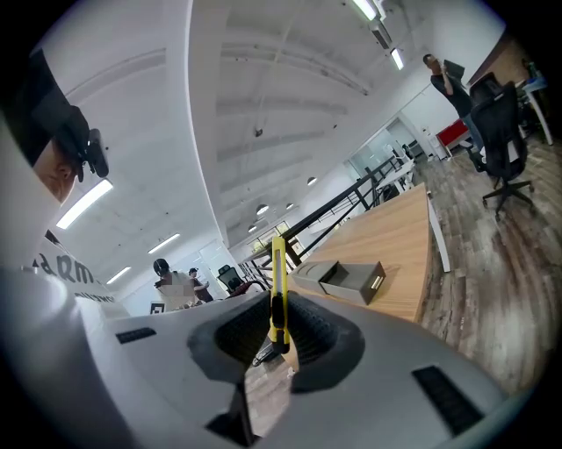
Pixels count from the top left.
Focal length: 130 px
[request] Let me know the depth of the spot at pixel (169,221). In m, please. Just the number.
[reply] 3.929
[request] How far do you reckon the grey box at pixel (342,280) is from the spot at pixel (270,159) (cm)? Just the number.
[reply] 502.6
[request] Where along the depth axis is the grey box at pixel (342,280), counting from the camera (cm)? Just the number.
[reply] 37.6
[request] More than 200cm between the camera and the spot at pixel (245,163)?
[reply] yes
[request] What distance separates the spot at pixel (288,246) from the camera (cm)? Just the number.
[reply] 113.6
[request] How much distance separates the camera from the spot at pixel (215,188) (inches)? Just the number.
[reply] 74.0
